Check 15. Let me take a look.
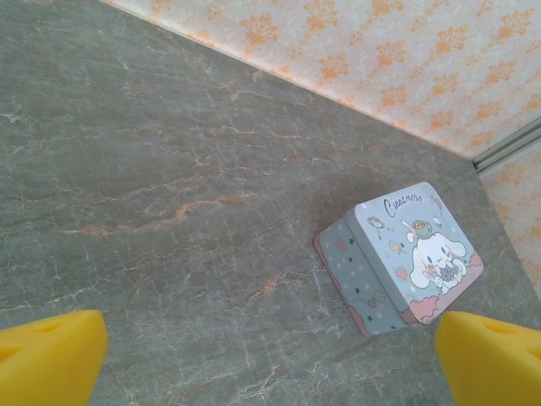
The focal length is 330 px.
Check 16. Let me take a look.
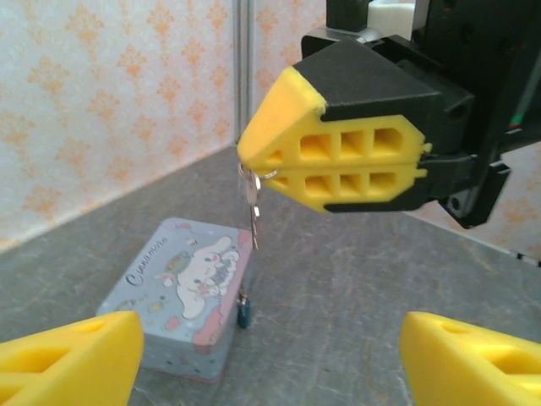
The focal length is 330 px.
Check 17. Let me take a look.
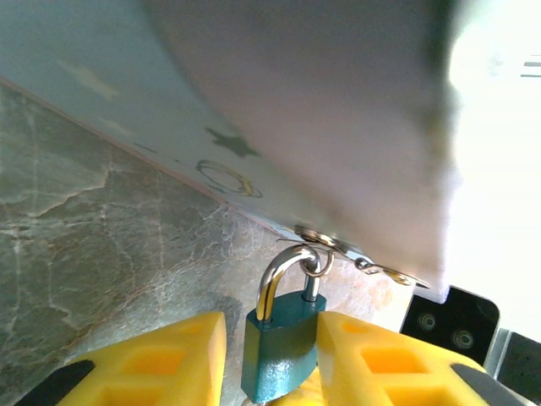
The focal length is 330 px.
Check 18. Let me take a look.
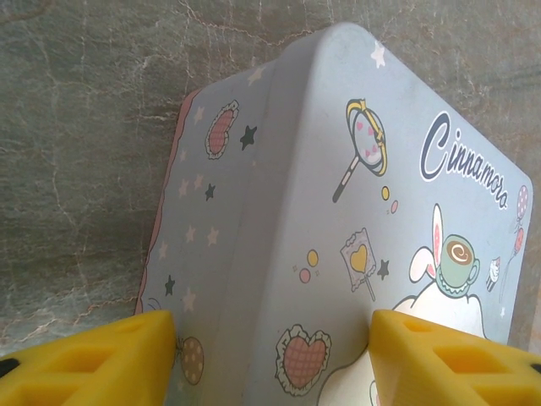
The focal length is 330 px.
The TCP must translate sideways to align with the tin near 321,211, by 1.1 centimeters to the right.
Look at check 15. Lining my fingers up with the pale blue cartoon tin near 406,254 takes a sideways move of 13.7 centimeters to the right.
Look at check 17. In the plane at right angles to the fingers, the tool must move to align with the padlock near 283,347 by 0.4 centimeters to the right and 0.4 centimeters down.
